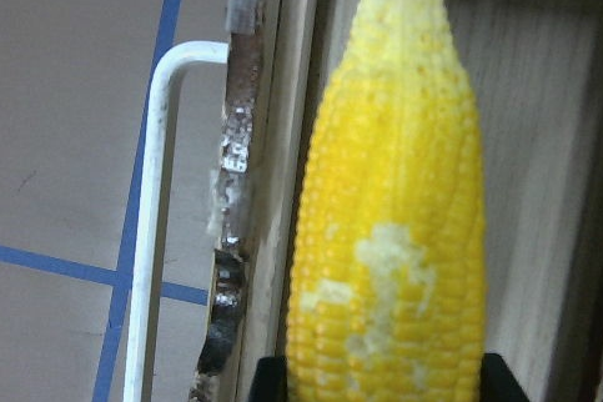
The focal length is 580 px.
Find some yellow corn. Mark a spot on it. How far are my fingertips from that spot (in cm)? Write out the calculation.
Where the fingertips would meet: pixel (377, 386), depth ≈ 16.0 cm
Yellow corn: pixel (386, 311), depth ≈ 13.1 cm
Ahead = object depth - fingertip depth = 13.1 - 16.0 = -2.9 cm
Right of the fingertips ≈ 0.0 cm
Down from the fingertips ≈ -2.8 cm
Distance = √(ahead² + right² + down²) = √((-2.9)² + 0.0² + (-2.8)²) = 4.0 cm
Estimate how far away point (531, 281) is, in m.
0.237
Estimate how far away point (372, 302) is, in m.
0.132
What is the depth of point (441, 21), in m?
0.148
